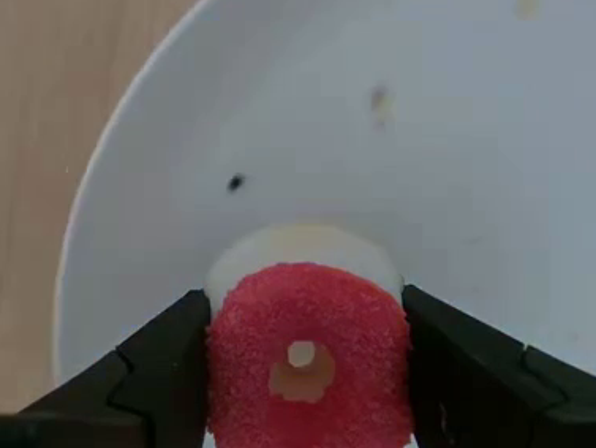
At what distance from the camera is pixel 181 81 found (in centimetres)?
9.9

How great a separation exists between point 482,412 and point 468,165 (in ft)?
0.19

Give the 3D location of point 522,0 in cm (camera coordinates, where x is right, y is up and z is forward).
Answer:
(4.5, 4.5, 10.5)

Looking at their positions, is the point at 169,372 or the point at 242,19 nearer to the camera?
the point at 169,372

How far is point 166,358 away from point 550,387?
1.97 inches

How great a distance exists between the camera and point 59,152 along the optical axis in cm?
11.2

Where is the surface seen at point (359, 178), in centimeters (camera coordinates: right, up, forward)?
(1.3, 1.0, 11.4)

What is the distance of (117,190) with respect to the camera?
0.10 metres

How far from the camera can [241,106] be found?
107 mm

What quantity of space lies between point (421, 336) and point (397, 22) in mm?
63

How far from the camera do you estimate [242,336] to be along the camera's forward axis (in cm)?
8.4

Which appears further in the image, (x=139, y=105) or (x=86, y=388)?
(x=139, y=105)

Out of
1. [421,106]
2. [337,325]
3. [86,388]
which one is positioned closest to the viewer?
[86,388]

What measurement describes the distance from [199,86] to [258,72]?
0.042 feet

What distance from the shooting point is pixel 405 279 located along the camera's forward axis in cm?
11.9

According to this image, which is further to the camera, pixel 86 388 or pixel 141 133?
pixel 141 133

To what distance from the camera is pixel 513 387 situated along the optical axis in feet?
0.22

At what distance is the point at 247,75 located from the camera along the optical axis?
10.4 centimetres

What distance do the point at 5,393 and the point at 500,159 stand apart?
0.13 metres

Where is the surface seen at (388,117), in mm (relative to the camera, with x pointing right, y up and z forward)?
(19, 23, 112)

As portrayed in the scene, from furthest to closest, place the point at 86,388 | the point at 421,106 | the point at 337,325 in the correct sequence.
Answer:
the point at 421,106 → the point at 337,325 → the point at 86,388

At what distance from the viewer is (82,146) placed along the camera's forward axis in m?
0.11

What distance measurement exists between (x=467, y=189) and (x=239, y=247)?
0.170ft
